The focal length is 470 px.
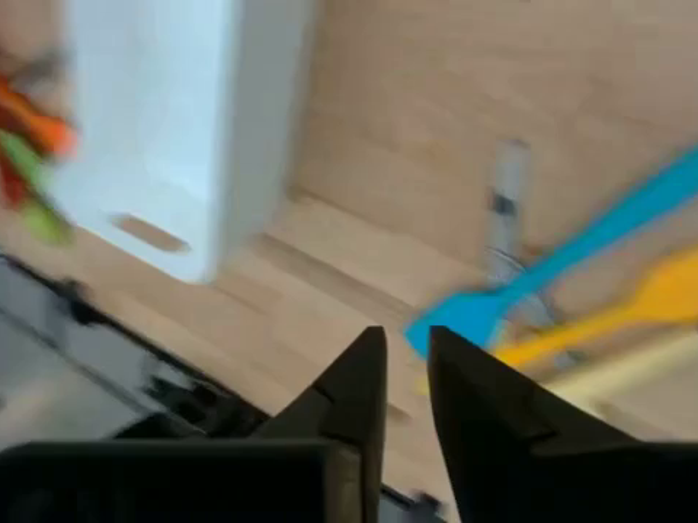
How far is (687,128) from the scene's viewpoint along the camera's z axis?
216mm

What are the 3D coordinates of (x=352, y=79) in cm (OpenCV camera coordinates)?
(0.2, -10.7, 27.5)

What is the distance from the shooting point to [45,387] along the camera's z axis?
2.098ft

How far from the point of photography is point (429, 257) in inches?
11.86

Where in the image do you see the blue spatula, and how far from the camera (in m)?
(589, 238), 0.247 m

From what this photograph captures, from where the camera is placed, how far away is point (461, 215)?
0.280m

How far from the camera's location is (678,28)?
20.1cm

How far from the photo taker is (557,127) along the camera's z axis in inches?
9.37

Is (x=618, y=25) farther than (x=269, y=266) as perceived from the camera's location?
No

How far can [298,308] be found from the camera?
0.371m

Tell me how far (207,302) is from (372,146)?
220 mm

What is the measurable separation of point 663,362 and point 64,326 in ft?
1.907

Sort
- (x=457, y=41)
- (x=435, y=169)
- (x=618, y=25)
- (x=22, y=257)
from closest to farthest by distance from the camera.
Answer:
(x=618, y=25)
(x=457, y=41)
(x=435, y=169)
(x=22, y=257)

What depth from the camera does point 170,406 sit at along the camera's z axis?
16.97 inches

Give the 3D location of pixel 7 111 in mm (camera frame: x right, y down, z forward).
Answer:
(-294, -130, 408)

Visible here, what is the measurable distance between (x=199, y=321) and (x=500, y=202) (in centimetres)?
29.3

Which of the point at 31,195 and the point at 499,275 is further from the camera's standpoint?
the point at 31,195

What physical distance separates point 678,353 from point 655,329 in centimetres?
2.0
